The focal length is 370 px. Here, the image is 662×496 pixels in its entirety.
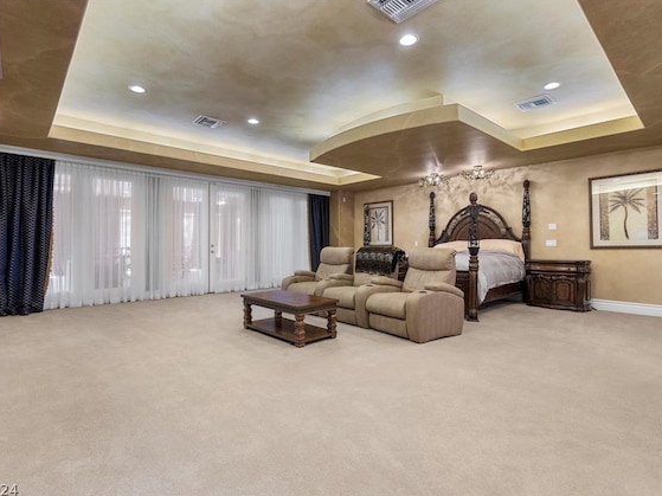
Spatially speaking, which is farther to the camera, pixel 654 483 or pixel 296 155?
pixel 296 155

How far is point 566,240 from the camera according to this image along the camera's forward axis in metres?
6.09

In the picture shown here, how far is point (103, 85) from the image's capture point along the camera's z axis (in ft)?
13.3

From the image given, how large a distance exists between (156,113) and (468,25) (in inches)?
155

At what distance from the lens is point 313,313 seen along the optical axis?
149 inches

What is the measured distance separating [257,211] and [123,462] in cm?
672

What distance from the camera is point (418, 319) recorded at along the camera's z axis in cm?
377

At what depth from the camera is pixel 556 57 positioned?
11.5ft

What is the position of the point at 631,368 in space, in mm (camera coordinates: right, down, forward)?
(2441, 980, 3064)

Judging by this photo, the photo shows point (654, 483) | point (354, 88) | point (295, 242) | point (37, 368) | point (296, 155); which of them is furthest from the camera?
point (295, 242)

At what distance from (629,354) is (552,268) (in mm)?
2511

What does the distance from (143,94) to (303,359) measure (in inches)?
140

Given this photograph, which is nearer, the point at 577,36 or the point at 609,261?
the point at 577,36

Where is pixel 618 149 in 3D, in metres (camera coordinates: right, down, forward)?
(4.13, -1.41, 5.42)

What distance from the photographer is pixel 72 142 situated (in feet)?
16.2

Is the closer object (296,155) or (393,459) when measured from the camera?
(393,459)

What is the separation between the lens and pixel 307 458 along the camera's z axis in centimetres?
176

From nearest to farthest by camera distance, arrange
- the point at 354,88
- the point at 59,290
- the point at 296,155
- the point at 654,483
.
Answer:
the point at 654,483 < the point at 354,88 < the point at 59,290 < the point at 296,155

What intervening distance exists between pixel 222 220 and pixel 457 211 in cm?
476

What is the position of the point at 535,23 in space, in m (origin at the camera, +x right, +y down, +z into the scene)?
(1.61, -1.77, 2.95)

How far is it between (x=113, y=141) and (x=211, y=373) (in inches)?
157

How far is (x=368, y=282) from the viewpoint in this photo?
16.2ft

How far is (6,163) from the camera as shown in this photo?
519 cm
